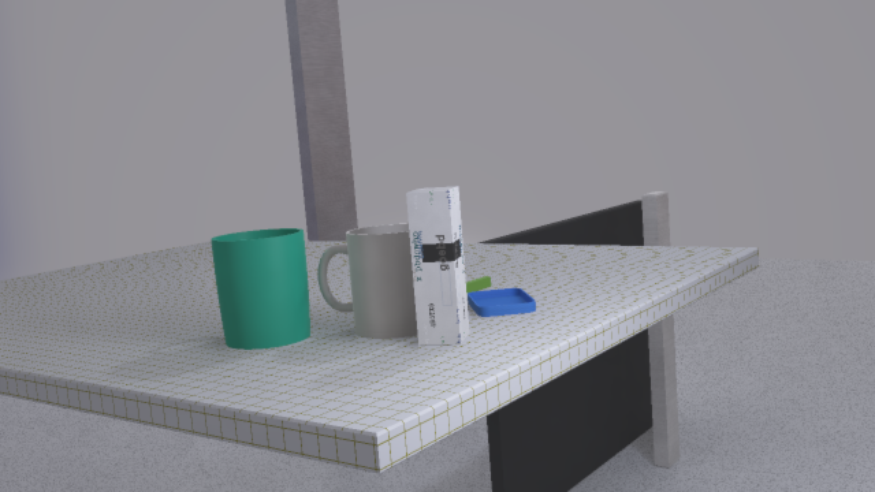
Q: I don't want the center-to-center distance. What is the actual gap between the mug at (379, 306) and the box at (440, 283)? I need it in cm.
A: 0.9
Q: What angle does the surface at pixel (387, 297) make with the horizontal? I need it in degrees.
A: 90
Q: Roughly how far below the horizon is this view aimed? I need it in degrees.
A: 7
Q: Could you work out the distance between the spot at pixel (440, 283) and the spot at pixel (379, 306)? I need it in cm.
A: 8.4
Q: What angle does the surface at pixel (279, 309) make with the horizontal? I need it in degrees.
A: 88
